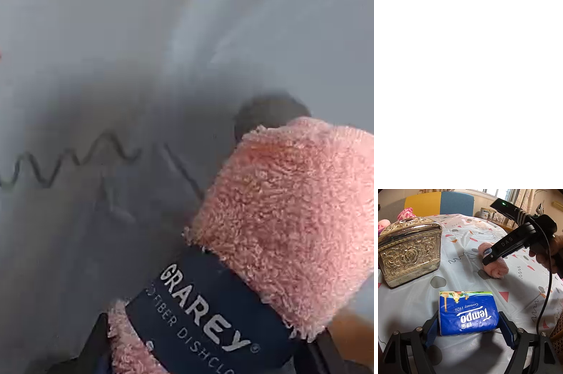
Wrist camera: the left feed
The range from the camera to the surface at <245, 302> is nine centimetres.
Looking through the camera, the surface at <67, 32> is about seventeen centimetres away.
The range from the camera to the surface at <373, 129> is fourteen centimetres.
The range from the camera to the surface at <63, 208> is fifteen centimetres.
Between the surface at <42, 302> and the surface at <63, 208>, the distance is three centimetres.
